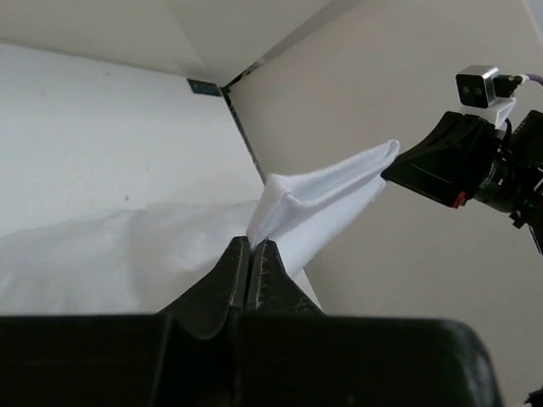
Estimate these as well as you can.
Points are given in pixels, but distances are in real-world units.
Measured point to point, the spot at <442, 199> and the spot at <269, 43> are five hundred thirty-two millimetres apart.
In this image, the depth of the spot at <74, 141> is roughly four hundred ninety-six millimetres.
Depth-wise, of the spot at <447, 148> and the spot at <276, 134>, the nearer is the spot at <447, 148>.
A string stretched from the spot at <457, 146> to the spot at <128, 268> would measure four hundred six millimetres.
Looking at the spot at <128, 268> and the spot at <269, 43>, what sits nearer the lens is the spot at <128, 268>.
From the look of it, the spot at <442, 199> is four hundred forty-two millimetres from the camera.
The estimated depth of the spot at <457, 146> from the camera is four hundred twenty-nine millimetres.
